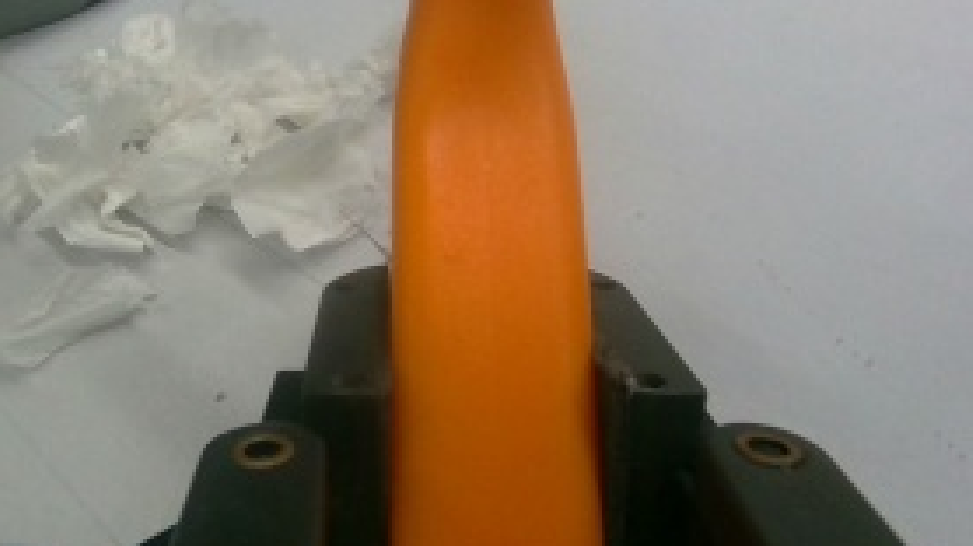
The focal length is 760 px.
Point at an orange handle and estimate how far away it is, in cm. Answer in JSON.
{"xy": [498, 523], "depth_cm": 7.6}
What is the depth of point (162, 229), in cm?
25.4
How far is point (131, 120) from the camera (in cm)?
25.8
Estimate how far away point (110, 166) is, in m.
0.255
